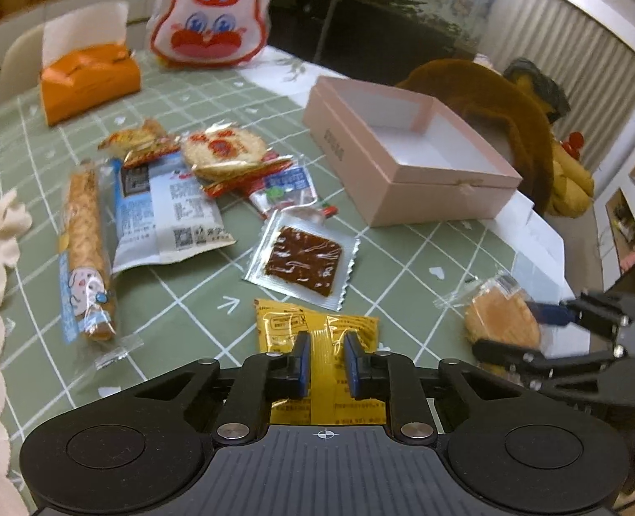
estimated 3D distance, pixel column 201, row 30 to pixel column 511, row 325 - 22.6in.
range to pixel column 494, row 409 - 2.4in.
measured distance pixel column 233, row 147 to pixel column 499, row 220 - 12.9in.
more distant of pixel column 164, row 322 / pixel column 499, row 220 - Pixel column 499, row 220.
